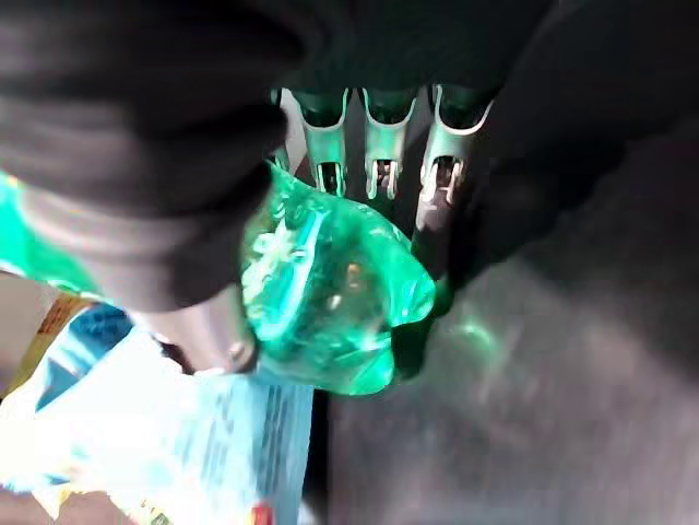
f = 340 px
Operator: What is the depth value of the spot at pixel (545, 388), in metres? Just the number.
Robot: 0.116
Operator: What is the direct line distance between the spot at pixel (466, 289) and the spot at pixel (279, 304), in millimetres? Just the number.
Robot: 88
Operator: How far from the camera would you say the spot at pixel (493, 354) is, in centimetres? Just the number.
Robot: 13.4
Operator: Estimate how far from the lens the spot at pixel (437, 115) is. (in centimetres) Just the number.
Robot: 11.2
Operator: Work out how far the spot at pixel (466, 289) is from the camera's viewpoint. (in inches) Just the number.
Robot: 5.9
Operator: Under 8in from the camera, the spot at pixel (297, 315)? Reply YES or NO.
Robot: YES
